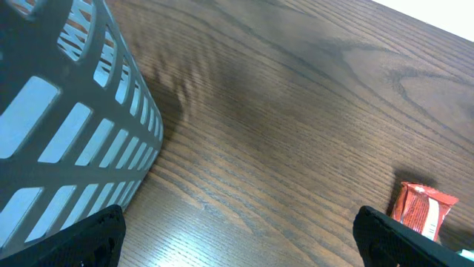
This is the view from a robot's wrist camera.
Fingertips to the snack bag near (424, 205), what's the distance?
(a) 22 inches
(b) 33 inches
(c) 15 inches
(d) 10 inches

d

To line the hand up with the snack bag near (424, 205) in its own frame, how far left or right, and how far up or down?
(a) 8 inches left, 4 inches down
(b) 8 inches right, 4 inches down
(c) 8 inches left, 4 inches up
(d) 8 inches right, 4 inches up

b

